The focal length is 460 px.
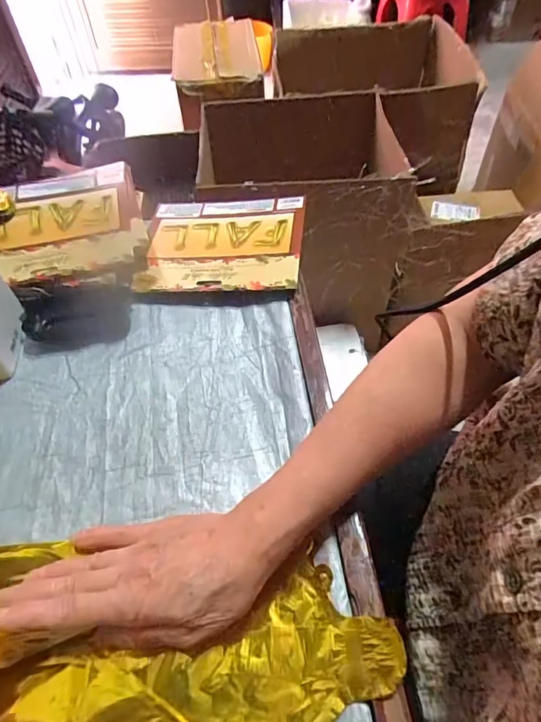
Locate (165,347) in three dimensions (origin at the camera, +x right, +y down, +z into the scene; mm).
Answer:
(-107, -14, 469)

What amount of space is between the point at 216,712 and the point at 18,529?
205 millimetres

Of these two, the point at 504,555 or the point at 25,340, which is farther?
the point at 25,340

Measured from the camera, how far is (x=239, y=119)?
1.272 metres

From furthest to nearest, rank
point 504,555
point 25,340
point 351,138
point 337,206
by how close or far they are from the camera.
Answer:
1. point 351,138
2. point 337,206
3. point 25,340
4. point 504,555

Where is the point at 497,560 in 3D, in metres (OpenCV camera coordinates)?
(0.131, 0.115, 0.264)

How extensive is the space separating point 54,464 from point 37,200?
1.085ft

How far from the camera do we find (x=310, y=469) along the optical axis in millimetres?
314

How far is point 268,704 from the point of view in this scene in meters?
0.286

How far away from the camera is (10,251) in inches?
19.97

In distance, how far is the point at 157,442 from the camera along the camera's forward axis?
406 mm

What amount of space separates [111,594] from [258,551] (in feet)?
0.325

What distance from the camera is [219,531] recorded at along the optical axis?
31.1cm

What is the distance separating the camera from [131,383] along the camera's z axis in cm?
44.5

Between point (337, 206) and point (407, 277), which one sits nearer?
point (337, 206)

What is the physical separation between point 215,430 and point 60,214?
0.329 metres

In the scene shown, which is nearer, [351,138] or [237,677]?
[237,677]

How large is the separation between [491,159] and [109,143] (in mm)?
1218

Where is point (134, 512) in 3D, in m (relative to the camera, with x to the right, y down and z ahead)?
(-0.111, 0.123, 0.371)

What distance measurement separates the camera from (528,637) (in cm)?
23.4

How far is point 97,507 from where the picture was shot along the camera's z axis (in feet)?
1.232

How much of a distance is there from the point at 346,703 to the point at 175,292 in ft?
1.279

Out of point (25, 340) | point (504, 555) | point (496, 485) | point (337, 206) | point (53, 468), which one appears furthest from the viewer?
point (337, 206)
